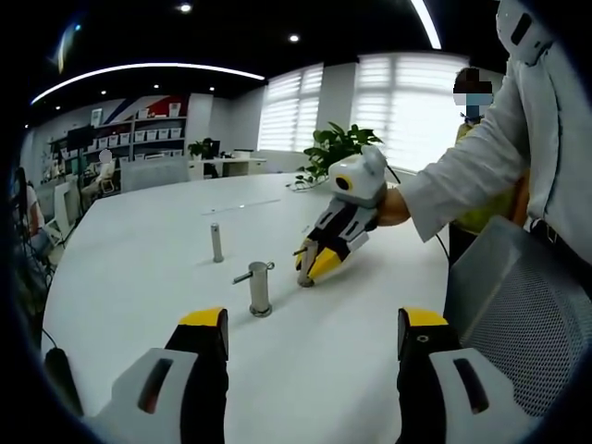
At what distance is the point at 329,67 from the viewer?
2.491 m

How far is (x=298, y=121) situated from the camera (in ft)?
10.636

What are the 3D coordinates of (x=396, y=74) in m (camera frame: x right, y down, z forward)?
(1.177, -2.078, 1.901)

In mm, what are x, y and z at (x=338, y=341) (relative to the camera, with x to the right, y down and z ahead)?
(29, 124, 180)

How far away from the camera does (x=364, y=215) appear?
27.0 centimetres

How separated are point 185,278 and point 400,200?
35.1 cm

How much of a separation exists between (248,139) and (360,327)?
16.022 ft

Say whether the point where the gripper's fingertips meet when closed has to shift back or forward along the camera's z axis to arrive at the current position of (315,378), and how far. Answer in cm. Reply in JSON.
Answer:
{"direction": "forward", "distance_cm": 2.0}

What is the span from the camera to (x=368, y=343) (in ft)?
0.583

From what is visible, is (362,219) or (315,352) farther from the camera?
(362,219)

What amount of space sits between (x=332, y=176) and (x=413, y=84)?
2.692m

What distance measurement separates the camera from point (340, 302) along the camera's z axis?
0.795ft

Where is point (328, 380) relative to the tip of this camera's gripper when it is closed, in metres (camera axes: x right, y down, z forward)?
(0.013, 0.082, 0.019)

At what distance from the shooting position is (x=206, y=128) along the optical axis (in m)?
4.243

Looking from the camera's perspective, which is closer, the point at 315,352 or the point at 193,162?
the point at 315,352

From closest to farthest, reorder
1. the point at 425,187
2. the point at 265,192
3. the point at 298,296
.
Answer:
the point at 298,296, the point at 425,187, the point at 265,192

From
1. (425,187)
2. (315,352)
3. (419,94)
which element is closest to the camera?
(315,352)

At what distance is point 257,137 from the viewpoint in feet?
13.206

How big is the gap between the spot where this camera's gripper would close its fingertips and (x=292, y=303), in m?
0.125

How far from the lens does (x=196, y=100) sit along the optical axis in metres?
3.733

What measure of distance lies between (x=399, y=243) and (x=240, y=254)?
35.9 cm

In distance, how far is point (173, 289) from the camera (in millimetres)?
209

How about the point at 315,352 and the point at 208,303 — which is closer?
the point at 315,352

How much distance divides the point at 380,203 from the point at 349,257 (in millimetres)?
128

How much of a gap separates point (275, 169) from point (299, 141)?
0.801 m

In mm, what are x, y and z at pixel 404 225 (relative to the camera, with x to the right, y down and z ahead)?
(306, 0, 586)

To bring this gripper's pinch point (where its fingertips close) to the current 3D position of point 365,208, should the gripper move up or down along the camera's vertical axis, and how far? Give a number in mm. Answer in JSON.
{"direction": "up", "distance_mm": 83}
